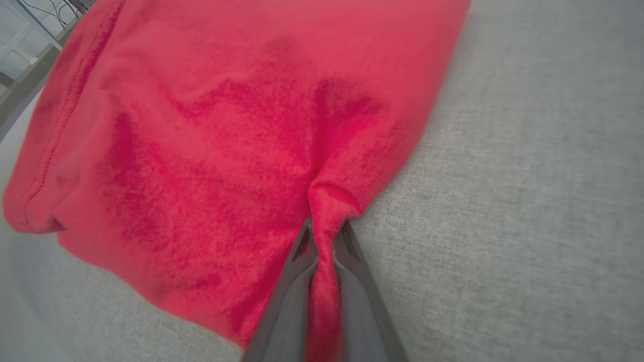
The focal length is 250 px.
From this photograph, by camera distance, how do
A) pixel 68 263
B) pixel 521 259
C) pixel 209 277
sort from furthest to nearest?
pixel 68 263, pixel 209 277, pixel 521 259

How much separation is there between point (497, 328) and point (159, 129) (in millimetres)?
154

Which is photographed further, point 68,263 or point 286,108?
point 68,263

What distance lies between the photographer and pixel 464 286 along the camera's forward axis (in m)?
0.080

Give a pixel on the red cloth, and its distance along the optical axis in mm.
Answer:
(241, 126), 111 mm

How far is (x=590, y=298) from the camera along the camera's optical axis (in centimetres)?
6.7

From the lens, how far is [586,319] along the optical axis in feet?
0.216

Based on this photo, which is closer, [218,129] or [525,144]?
[525,144]

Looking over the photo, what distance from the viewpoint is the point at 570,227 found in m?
0.074

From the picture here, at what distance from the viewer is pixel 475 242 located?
0.083 meters

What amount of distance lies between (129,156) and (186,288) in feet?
0.218

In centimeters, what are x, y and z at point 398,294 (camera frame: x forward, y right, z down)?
(8.6, 2.7, 3.3)

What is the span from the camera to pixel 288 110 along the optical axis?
10.5cm

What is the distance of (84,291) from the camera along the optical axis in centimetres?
14.5

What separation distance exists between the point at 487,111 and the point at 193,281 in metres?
0.134

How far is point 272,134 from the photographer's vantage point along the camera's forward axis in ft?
0.352

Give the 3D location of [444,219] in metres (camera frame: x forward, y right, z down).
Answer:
(0.088, 0.044, 0.007)

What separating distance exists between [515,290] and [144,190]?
0.146 meters
